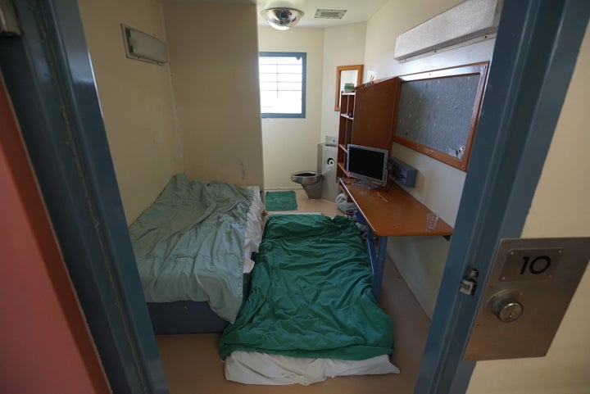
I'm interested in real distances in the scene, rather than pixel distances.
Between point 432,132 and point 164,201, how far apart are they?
2.33m

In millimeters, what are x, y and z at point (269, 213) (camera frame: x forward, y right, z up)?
(3730, -351, -223)

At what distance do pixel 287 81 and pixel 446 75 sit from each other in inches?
116

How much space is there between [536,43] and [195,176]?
128 inches

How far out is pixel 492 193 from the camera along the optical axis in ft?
1.76

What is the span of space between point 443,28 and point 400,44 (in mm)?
664

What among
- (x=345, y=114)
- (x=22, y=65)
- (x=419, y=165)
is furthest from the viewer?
(x=345, y=114)

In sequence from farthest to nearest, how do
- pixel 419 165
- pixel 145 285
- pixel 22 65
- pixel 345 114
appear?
pixel 345 114, pixel 419 165, pixel 145 285, pixel 22 65

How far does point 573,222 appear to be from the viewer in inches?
21.6

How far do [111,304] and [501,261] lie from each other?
837 millimetres

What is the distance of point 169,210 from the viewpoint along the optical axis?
8.18ft

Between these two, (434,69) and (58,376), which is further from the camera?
(434,69)

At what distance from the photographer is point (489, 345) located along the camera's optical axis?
0.64 m

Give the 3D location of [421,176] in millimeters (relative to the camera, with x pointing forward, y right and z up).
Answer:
(2131, 984, 159)

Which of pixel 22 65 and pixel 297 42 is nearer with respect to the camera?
pixel 22 65

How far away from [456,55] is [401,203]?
1070 millimetres

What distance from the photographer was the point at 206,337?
6.03 ft

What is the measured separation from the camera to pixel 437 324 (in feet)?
2.35

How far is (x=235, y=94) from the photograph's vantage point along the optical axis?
3.05 m

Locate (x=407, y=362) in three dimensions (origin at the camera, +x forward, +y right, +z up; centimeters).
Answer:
(166, 68, -100)

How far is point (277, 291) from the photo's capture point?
205 cm

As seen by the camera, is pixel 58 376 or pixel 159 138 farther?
pixel 159 138

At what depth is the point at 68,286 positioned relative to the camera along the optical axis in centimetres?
57
